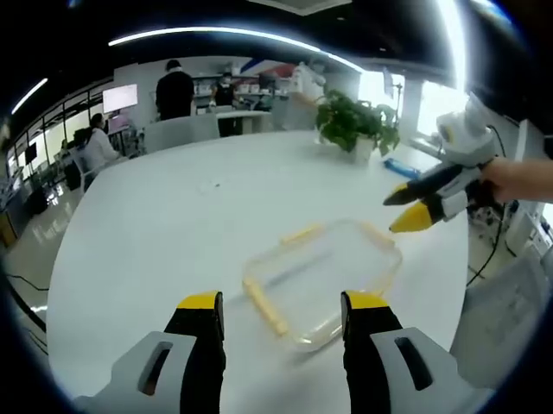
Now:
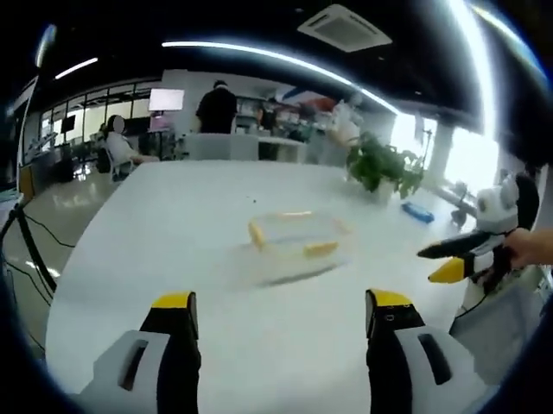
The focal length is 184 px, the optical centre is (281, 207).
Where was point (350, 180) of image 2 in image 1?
[323, 142]
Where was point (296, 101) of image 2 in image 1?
[255, 72]
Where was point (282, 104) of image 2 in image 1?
[240, 77]
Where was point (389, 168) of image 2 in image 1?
[364, 125]
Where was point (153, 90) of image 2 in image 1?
[106, 92]
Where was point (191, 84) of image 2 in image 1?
[143, 76]
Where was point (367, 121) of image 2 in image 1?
[330, 81]
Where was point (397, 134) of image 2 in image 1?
[365, 91]
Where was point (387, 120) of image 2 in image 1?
[352, 79]
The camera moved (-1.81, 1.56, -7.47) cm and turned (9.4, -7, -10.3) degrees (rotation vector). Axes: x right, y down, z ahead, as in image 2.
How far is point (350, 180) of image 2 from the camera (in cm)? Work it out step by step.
Same point in image 1: (323, 142)
Lens distortion: small
With the camera's turn undone = (323, 142) rotated by (-9.4, 7, 10.3) degrees = (354, 183)
Parallax in x = 354 - 350 = 4 px, too small to triangulate
Depth by eye ≈ 100.3 cm
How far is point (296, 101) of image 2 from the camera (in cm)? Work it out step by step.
Same point in image 1: (255, 72)
Lens distortion: too large to triangulate
Depth by eye ≈ 418.9 cm
